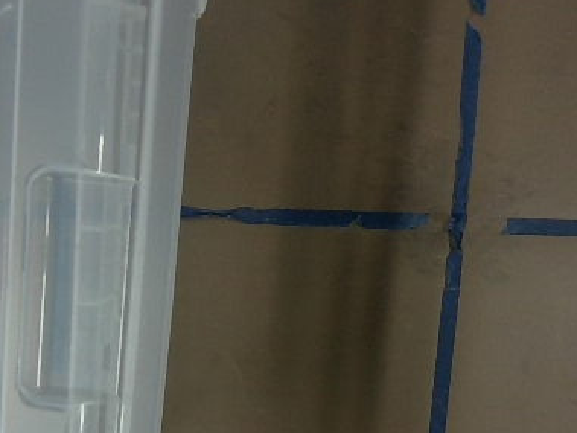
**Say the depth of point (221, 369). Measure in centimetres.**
About 43.1 centimetres

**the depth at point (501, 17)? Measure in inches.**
About 16.6 inches

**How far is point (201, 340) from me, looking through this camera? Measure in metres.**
About 0.429 metres

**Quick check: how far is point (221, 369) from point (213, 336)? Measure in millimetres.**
About 22 millimetres

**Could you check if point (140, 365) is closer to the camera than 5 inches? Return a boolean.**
False

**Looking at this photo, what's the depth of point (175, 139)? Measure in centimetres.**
About 23.5 centimetres

